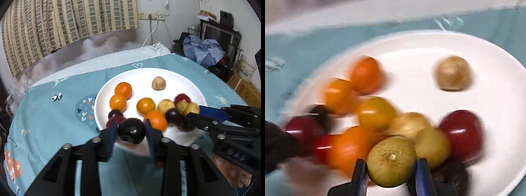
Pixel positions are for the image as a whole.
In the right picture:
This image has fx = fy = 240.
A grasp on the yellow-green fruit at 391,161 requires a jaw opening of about 1.0 inches.
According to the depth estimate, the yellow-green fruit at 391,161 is 4.4 inches from the camera.
